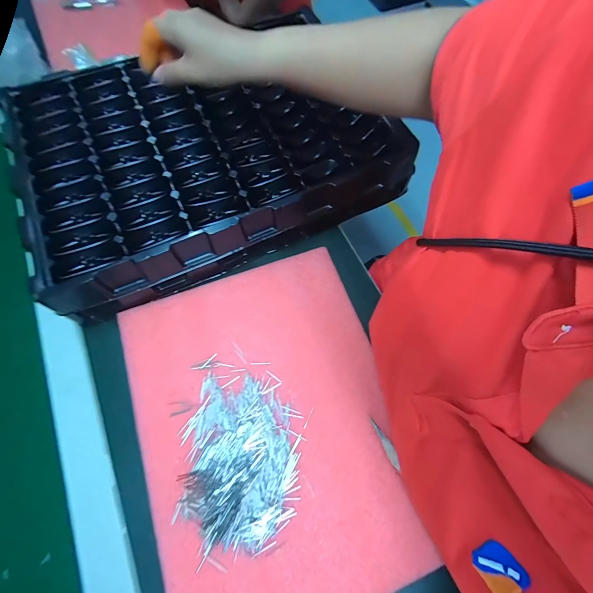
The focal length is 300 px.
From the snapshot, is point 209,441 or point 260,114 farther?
point 260,114

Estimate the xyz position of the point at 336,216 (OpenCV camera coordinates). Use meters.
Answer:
(0.057, -0.112, 0.417)

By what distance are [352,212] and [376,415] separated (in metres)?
0.263

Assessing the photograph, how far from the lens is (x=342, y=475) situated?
311mm

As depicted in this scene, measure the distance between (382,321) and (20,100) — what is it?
0.542 metres

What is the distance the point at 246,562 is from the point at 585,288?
33.7 centimetres

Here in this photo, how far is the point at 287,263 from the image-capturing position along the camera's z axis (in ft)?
1.280

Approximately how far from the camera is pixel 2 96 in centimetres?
40.4

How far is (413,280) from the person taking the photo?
0.226m

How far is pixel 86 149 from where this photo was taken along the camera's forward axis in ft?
1.264

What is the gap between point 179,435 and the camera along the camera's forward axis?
1.059 feet

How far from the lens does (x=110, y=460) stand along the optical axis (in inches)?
12.97

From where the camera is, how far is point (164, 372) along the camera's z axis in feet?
1.122

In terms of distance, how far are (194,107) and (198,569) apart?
1.690ft

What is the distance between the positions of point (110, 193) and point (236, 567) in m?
0.403

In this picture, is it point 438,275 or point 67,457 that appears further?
point 67,457

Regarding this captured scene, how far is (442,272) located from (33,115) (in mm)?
530

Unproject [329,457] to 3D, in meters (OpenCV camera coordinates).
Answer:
(0.035, 0.163, 0.316)

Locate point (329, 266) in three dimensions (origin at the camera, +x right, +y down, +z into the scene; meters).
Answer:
(0.045, -0.041, 0.394)

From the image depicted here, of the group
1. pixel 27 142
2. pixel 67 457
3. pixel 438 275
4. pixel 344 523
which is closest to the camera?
pixel 438 275

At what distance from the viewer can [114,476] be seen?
32.5 centimetres

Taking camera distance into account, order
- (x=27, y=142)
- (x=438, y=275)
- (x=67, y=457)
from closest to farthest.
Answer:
(x=438, y=275) < (x=67, y=457) < (x=27, y=142)
